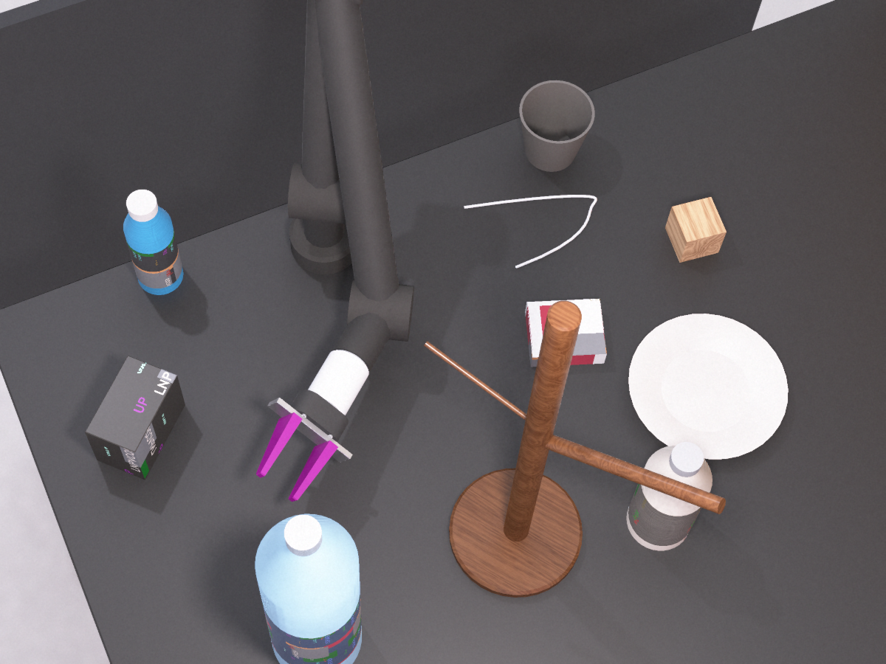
| the spot at pixel (388, 158) vs the cube @ (695, 229) closest | The cube @ (695, 229) |
| point-to-point distance the bottle @ (152, 244)–the cup @ (554, 122) | 49cm |
| true distance the cube @ (695, 229) to the spot at pixel (386, 157) | 71cm |
| camera depth of the spot at pixel (142, 473) | 162cm |
| farther object (the bottle @ (152, 244) | the spot at pixel (532, 448)) | The bottle @ (152, 244) |
| the spot at pixel (360, 164) to the spot at pixel (142, 473) dist | 38cm |
| range to the cup @ (554, 122) | 183cm |
| true distance the spot at pixel (388, 158) to the spot at pixel (670, 217) | 67cm |
